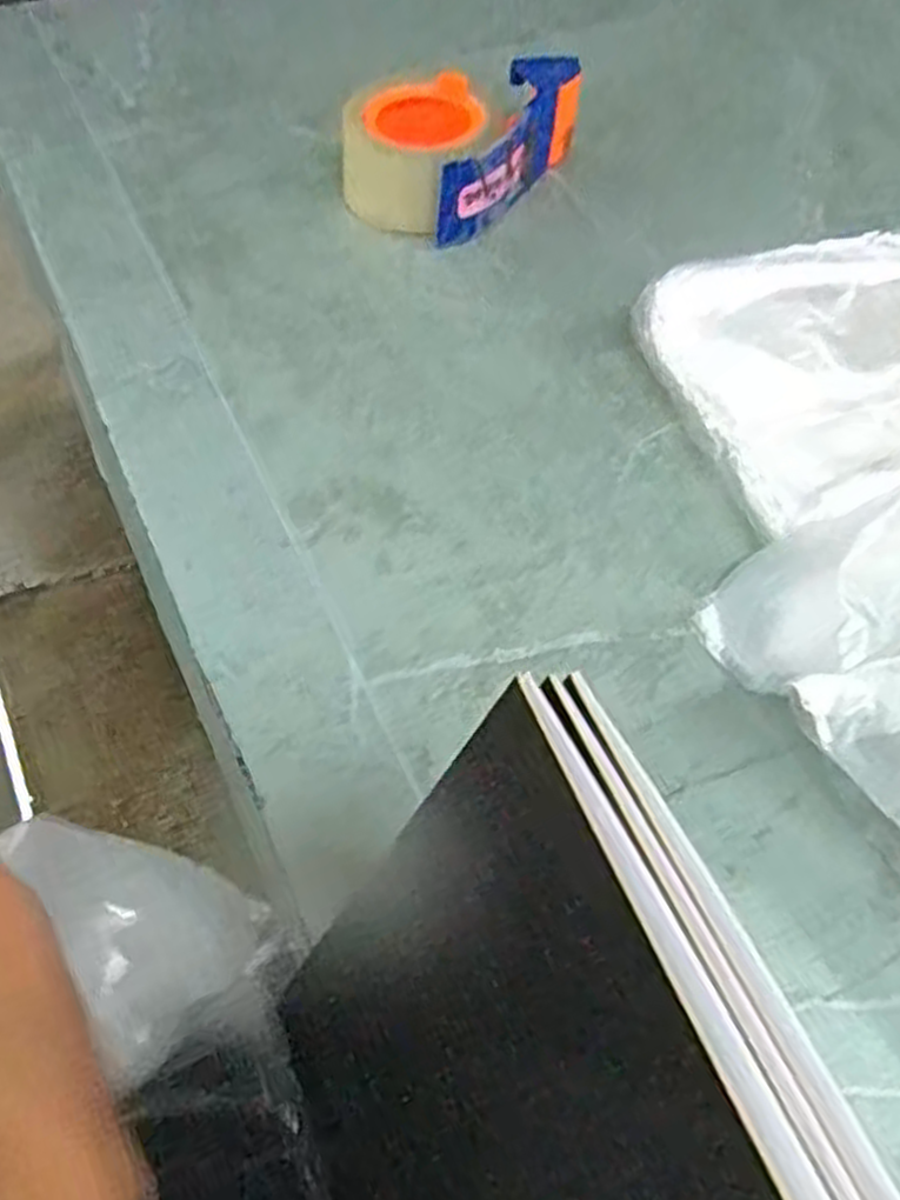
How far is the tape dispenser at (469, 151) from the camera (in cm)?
59.7
